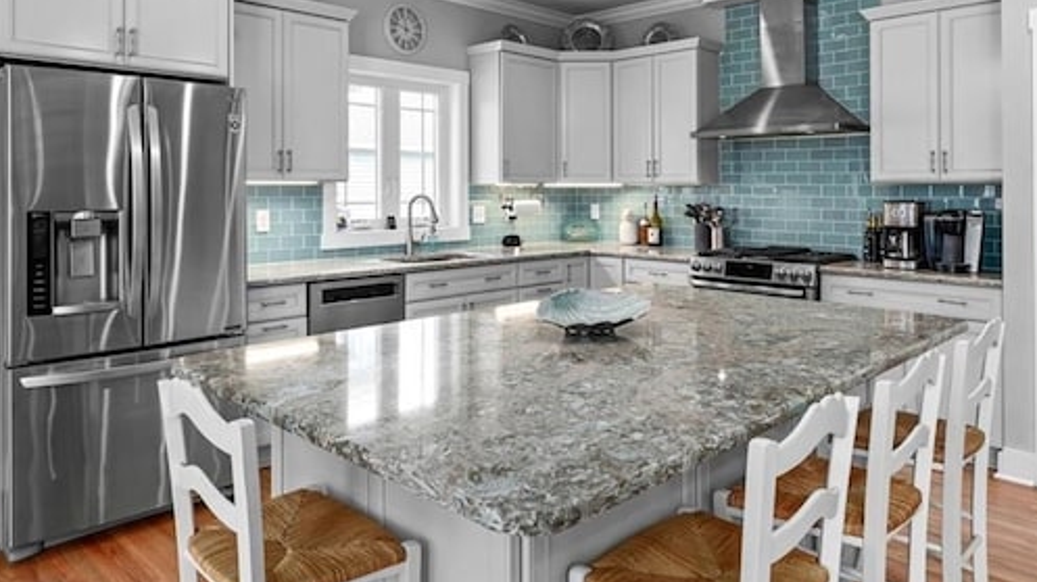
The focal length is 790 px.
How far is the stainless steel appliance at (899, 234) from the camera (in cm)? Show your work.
Endpoints: (902, 200), (902, 268)
True size: about 36.5 cm
Size in the image = 268 - 200 = 68 px
Distance = focal length * true size / size in the image = 790 * 36.5 / 68 = 424.0 cm
